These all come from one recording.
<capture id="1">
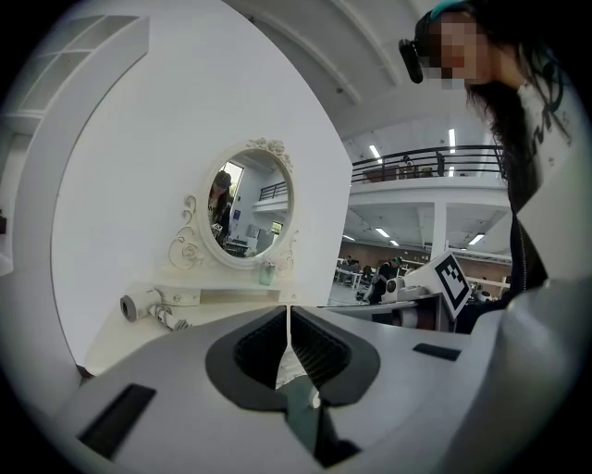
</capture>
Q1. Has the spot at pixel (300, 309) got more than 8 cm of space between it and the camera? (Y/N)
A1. Y

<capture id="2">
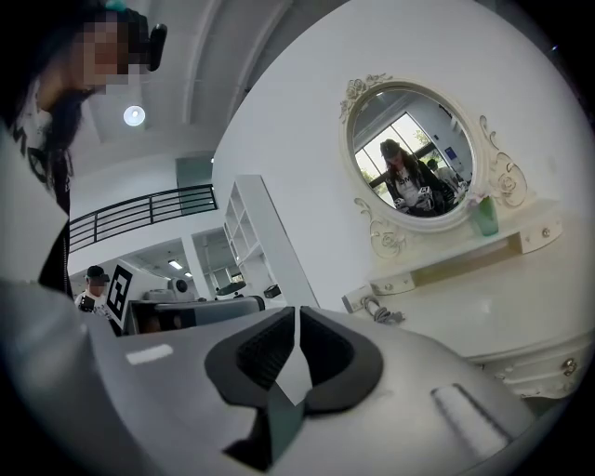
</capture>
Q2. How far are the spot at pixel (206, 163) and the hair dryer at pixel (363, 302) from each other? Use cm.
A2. roughly 493.5 cm

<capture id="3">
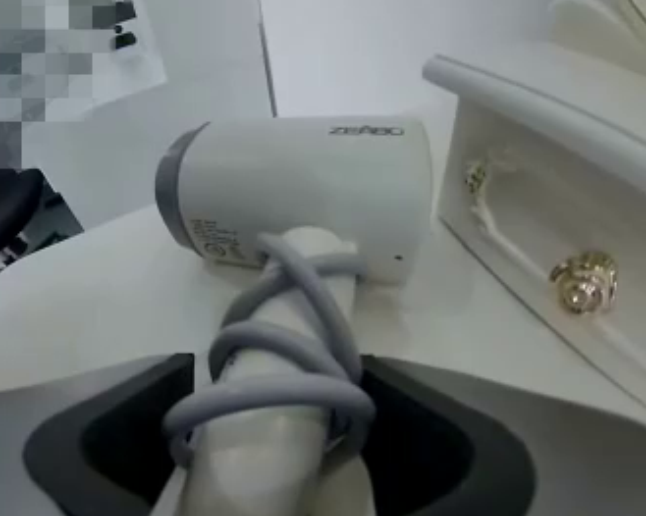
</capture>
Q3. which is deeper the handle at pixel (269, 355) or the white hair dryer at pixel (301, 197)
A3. the white hair dryer

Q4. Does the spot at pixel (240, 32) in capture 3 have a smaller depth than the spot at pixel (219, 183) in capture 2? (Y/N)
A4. Y

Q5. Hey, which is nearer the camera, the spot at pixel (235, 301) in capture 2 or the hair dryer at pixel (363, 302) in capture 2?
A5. the spot at pixel (235, 301) in capture 2

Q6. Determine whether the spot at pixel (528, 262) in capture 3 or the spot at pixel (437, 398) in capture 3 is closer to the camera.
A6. the spot at pixel (437, 398) in capture 3

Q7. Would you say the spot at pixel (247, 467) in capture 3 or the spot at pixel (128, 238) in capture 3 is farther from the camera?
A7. the spot at pixel (128, 238) in capture 3

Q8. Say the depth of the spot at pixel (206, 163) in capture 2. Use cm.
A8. roughly 353.7 cm

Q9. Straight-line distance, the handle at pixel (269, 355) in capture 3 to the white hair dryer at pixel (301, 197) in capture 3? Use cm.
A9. roughly 5.7 cm

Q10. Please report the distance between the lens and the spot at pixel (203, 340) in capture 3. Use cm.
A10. roughly 12.7 cm

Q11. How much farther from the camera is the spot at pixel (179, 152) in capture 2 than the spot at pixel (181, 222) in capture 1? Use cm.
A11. 234.2 cm

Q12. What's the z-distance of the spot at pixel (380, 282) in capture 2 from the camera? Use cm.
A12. roughly 45.7 cm

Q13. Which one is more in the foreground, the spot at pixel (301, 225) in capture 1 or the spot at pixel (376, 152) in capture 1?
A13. the spot at pixel (301, 225) in capture 1

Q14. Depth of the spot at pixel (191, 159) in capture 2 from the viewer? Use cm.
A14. roughly 310.1 cm

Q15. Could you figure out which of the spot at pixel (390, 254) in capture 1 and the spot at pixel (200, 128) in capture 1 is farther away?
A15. the spot at pixel (390, 254) in capture 1

